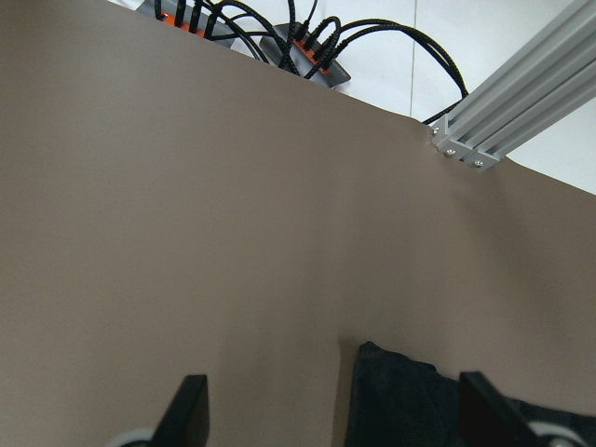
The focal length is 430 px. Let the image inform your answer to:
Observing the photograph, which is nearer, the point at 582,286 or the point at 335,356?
the point at 335,356

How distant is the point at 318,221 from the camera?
363 millimetres

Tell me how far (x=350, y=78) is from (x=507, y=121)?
0.202 metres

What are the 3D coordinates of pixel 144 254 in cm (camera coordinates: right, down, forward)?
(-10.5, 2.0, 29.6)

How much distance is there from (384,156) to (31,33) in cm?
31.0

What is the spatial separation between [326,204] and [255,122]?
94mm

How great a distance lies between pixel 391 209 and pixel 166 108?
0.213 m

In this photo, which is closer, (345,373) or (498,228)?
(345,373)

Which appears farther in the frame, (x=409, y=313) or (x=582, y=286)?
(x=582, y=286)

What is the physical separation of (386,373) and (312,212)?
138 millimetres

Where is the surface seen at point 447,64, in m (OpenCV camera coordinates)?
(0.161, -0.174, 0.469)

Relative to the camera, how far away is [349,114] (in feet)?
1.383

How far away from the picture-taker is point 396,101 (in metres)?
0.566

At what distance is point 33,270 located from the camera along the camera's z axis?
265 millimetres

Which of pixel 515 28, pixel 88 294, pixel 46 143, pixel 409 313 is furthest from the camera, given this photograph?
pixel 515 28

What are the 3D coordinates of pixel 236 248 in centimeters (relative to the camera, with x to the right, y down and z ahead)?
(-4.7, 1.7, 32.4)

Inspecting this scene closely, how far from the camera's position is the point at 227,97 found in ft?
1.226

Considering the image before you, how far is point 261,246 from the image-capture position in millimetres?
332

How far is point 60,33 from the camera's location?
1.099 ft

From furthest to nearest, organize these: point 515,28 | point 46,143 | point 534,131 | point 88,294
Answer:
1. point 515,28
2. point 534,131
3. point 46,143
4. point 88,294

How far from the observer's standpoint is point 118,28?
357mm

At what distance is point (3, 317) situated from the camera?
0.248 meters

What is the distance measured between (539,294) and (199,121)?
0.358 meters
